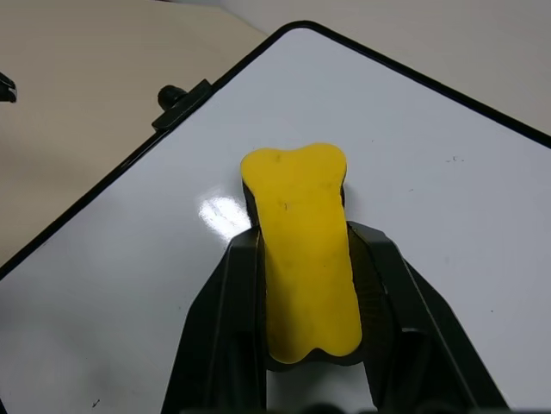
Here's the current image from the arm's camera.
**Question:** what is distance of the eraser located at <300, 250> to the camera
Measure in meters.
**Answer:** The eraser located at <300, 250> sits about 0.097 m away.

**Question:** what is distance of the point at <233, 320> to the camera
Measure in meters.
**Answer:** The point at <233, 320> sits about 0.063 m away.

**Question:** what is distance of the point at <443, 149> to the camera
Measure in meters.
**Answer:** The point at <443, 149> sits about 0.122 m away.

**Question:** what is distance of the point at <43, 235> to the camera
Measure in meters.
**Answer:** The point at <43, 235> sits about 0.121 m away.

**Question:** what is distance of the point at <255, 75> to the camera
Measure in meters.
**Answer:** The point at <255, 75> sits about 0.146 m away.

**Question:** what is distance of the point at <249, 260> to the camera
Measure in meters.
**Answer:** The point at <249, 260> sits about 0.080 m away.

